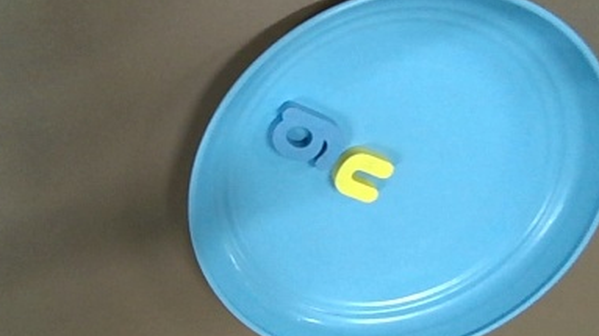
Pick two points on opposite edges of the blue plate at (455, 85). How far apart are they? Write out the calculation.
True size ≈ 19.4 cm
Opposite edges: (218, 296), (589, 49)
Apparent size = sqrt((589 - 218)^2 + (296 - 49)^2) = 446 px
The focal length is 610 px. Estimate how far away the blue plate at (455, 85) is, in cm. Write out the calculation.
Distance = focal length * true size / apparent size = 610 * 19.4 / 446 = 26.5 cm
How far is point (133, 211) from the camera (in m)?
0.29
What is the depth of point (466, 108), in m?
0.28
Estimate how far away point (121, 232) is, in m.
0.29
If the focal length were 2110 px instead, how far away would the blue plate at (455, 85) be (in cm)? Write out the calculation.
Distance = focal length * true size / apparent size = 2110 * 19.4 / 446 = 91.8 cm
